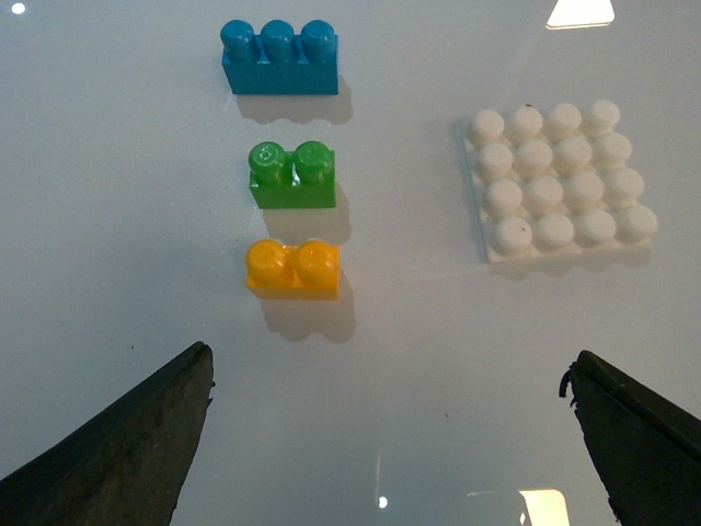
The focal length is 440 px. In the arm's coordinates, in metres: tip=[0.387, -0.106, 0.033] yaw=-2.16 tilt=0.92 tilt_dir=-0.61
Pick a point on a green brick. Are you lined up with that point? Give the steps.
Green brick: at (288, 180)
Where the gripper would land if lowered vertically: (348, 421)
Gap right in the image ≈ -0.047 m
Gap up in the image ≈ 0.161 m
Image right, in the arm's axes = (cos(yaw), sin(yaw)) = (cos(-2.16), sin(-2.16)) = (-0.556, -0.831)
Image up, in the arm's axes = (-sin(yaw), cos(yaw)) = (0.831, -0.556)
Move = gap right × image right + gap up × image up = -0.047 × (-0.556, -0.831) + 0.161 × (0.831, -0.556) = (0.160, -0.050) m
Target = tip + move = (0.387, -0.106) + (0.160, -0.050) = (0.547, -0.156) m
Length of the move = √(0.160² + (-0.050)²) = 0.168 m
Lined up (within 0.02 m)? 0.168 ≥ 0.02, so no
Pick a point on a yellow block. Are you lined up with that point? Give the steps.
Yellow block: at (280, 271)
Where the gripper would land if lowered vertically: (348, 421)
Gap right in the image ≈ -0.047 m
Gap up in the image ≈ 0.088 m
Image right, in the arm's axes = (cos(yaw), sin(yaw)) = (cos(-2.16), sin(-2.16)) = (-0.556, -0.831)
Image up, in the arm's axes = (-sin(yaw), cos(yaw)) = (0.831, -0.556)
Move = gap right × image right + gap up × image up = -0.047 × (-0.556, -0.831) + 0.088 × (0.831, -0.556) = (0.099, -0.010) m
Target = tip + move = (0.387, -0.106) + (0.099, -0.010) = (0.486, -0.116) m
Length of the move = √(0.099² + (-0.010)²) = 0.100 m
Lined up (within 0.02 m)? 0.100 ≥ 0.02, so no
